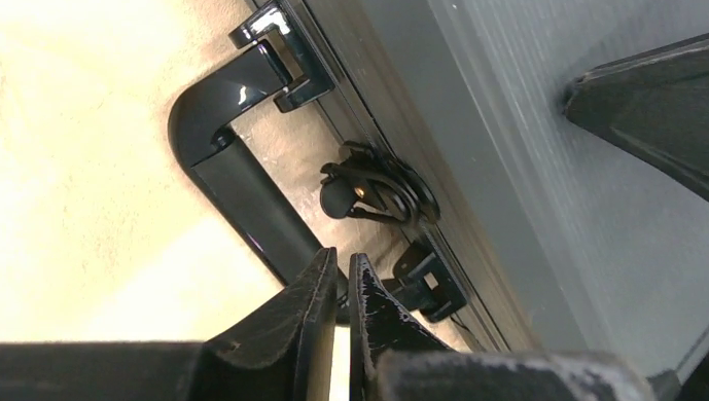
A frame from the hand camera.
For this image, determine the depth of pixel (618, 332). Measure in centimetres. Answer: 17.6
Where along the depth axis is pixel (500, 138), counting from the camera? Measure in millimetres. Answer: 130
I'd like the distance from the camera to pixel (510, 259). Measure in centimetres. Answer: 15.0
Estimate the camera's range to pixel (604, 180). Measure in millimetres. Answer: 154
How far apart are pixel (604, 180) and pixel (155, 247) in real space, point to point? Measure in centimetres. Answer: 18.0
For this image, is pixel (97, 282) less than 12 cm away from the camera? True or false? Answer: False.
